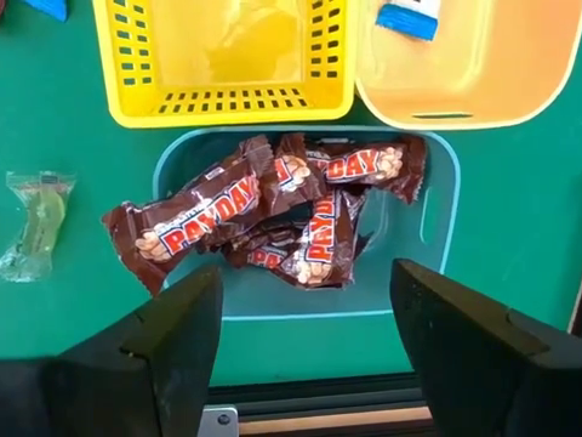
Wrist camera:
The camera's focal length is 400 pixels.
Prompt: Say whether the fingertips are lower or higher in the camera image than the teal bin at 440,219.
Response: lower

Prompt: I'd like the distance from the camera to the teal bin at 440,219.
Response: about 8.6 in

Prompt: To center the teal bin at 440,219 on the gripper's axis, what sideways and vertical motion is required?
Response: right by 3.4 in, then down by 0.8 in

